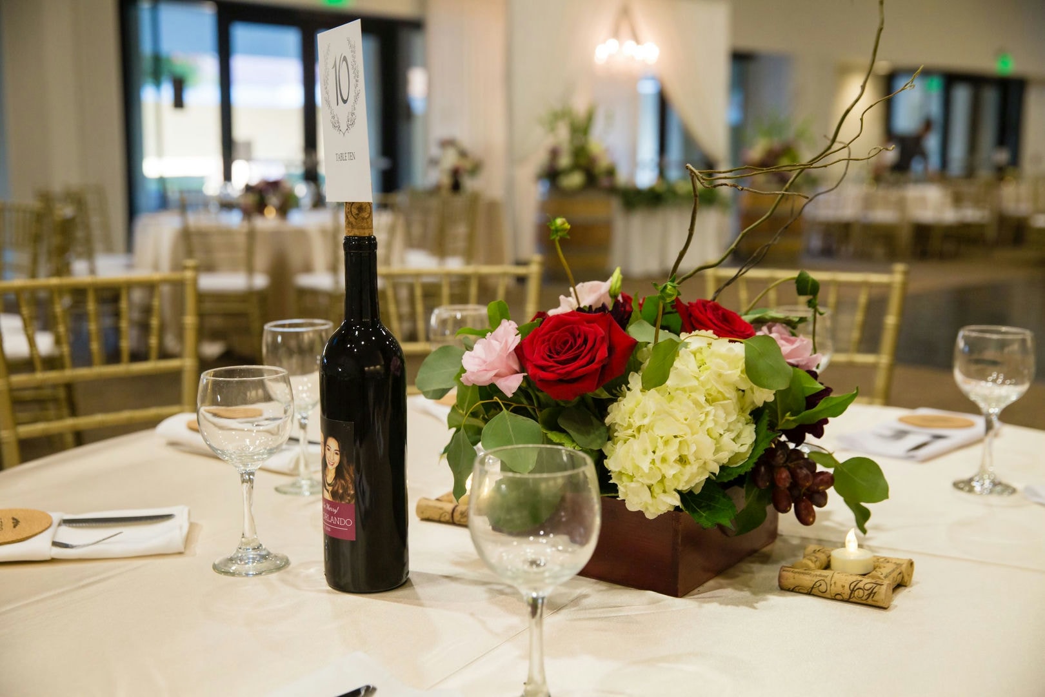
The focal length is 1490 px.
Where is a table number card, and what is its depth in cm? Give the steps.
Location: (344, 114)
Opposite edges: (340, 26), (348, 200)
Size in pixels = √((348 − 340)² + (200 − 26)²) = 174 px
True size ≈ 14.2 cm
Depth = focal length × true size / size in pixels = 1490 × 14.2 / 174 = 121.6 cm
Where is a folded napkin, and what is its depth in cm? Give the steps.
Location: (197, 445)
Opposite edges: (156, 428), (318, 464)
Size in pixels = √((318 − 156)² + (464 − 428)²) = 166 px
True size ≈ 18.9 cm
Depth = focal length × true size / size in pixels = 1490 × 18.9 / 166 = 169.6 cm
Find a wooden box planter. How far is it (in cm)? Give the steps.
Location: (667, 548)
Opposite edges: (591, 555), (775, 538)
Size in pixels = √((775 − 591)² + (555 − 538)²) = 185 px
True size ≈ 15.9 cm
Depth = focal length × true size / size in pixels = 1490 × 15.9 / 185 = 128.1 cm
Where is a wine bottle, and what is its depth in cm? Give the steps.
Location: (364, 428)
Opposite edges: (360, 202), (367, 592)
Size in pixels = √((367 − 360)² + (592 − 202)²) = 390 px
True size ≈ 31.8 cm
Depth = focal length × true size / size in pixels = 1490 × 31.8 / 390 = 121.5 cm
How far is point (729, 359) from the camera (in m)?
1.220
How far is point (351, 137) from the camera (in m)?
1.211
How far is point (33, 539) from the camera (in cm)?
134.3
